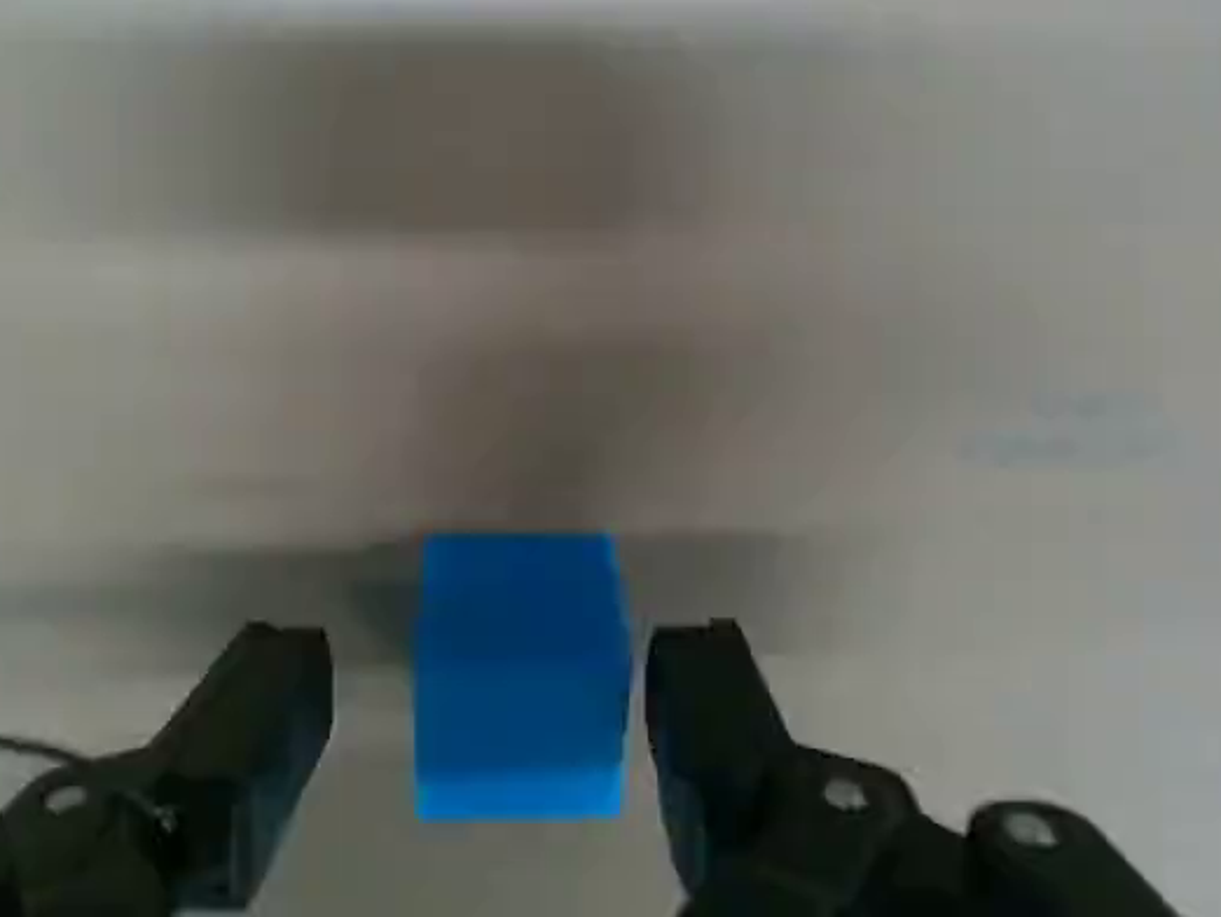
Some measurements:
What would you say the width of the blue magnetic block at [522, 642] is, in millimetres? My estimate is 33 mm.
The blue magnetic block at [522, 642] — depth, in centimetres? Depth: 14.3 cm.
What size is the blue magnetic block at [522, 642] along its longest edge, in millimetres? Maybe 47 mm.
